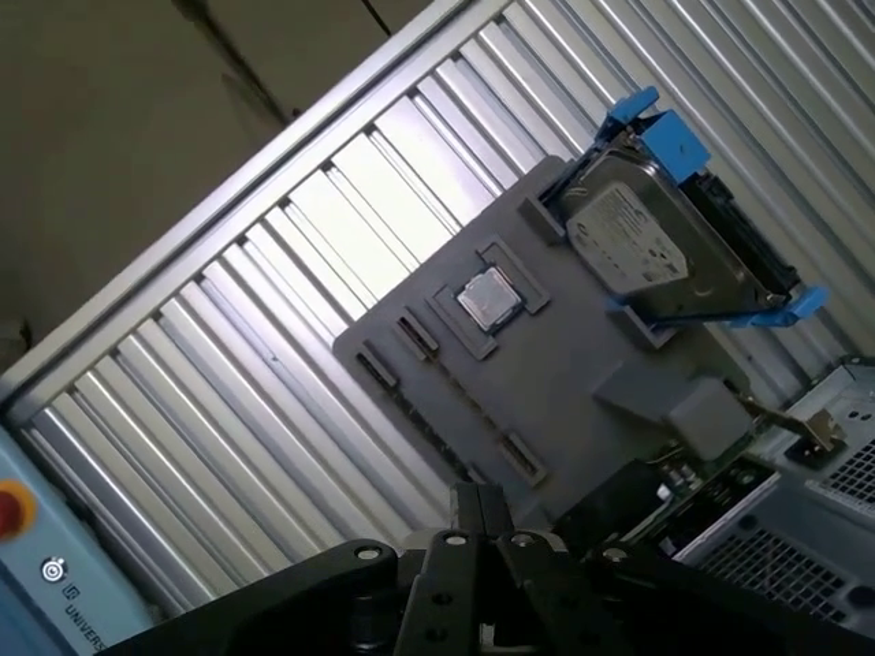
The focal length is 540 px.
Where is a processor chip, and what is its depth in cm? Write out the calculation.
Position in the image: (487, 297)
Endpoints: (469, 315), (509, 283)
Apparent size = sqrt((509 - 469)**2 + (315 - 283)**2) = 51 px
Real size ~ 3.4 cm
Depth = focal length * real size / apparent size = 540 * 3.4 / 51 = 36.0 cm
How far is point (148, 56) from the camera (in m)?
1.173
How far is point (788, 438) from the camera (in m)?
0.366
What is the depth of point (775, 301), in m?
0.222
